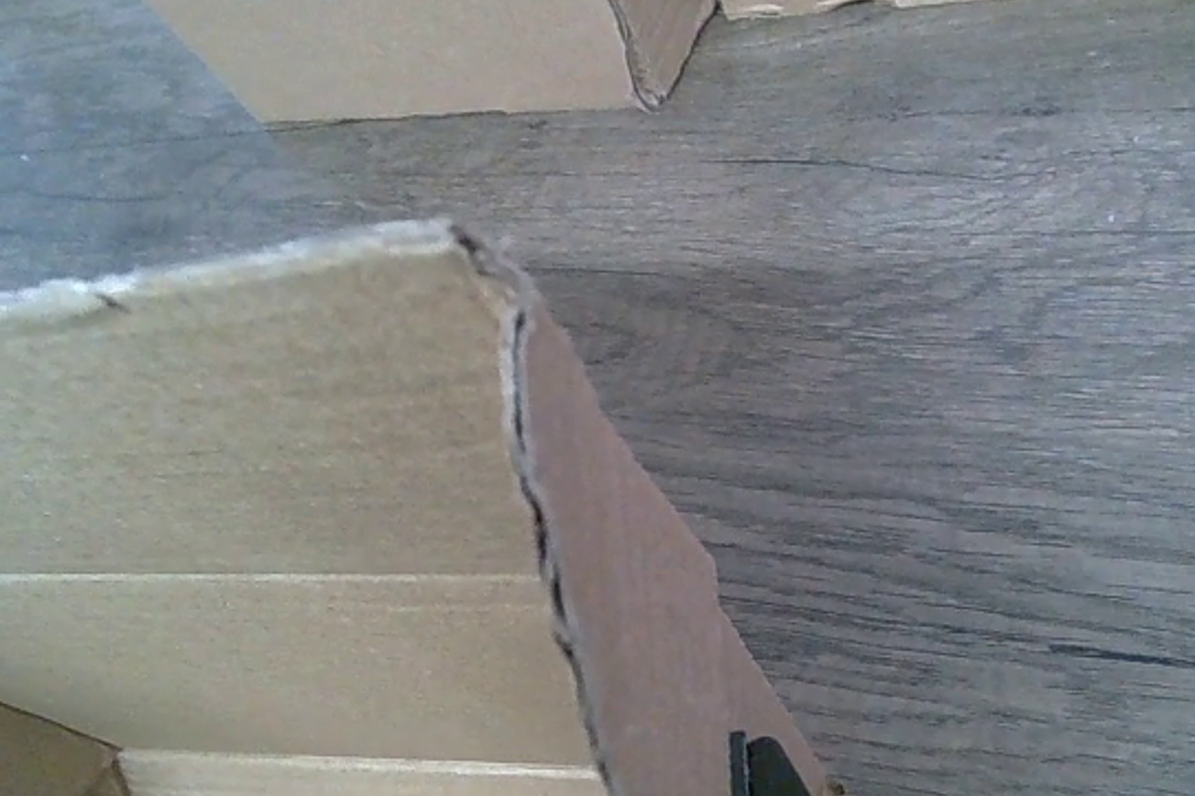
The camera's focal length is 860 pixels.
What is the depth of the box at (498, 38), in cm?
32.0
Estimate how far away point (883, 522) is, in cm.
21.0
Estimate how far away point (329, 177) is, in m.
0.327
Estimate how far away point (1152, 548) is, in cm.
19.0
